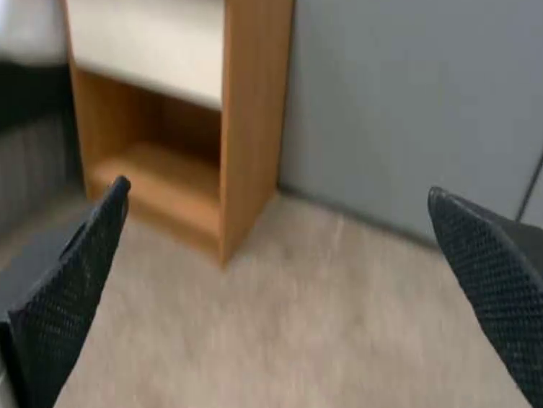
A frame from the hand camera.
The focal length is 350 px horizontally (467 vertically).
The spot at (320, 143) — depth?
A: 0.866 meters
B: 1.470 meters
A: 0.866 meters
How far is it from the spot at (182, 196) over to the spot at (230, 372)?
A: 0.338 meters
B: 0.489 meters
A: 0.338 meters
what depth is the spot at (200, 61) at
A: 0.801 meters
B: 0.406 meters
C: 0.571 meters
C: 0.571 meters
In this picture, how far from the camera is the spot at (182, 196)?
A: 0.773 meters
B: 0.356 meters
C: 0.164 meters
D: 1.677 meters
A: 0.773 meters
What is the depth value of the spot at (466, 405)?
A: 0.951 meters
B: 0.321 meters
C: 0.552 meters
C: 0.552 meters
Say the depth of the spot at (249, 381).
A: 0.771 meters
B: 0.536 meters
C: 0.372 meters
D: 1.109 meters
B: 0.536 meters
